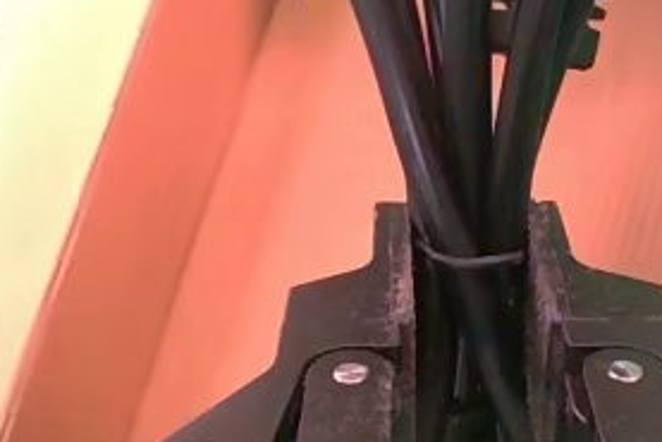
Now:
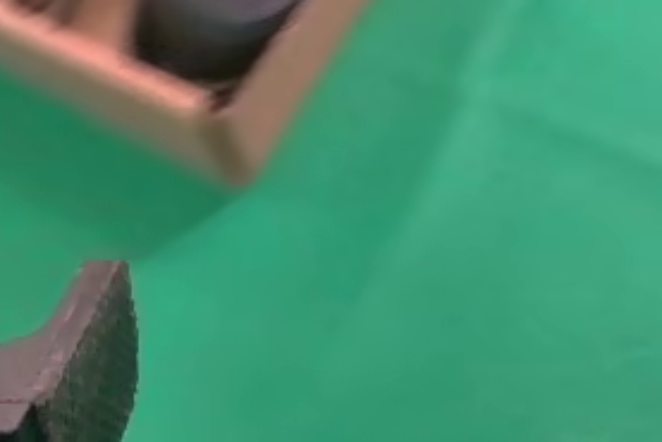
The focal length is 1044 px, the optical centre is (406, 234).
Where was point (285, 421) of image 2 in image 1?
out of view
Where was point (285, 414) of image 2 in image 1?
out of view
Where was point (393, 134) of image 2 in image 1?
out of view
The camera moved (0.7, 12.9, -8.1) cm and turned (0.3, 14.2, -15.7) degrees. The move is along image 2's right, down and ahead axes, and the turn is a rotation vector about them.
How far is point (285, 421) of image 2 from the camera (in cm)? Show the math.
Match in image 1: out of view, so can't triangulate
Depth by eye: about 31.6 cm
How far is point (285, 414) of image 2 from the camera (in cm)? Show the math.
Match in image 1: out of view, so can't triangulate
Depth by eye: about 31.6 cm
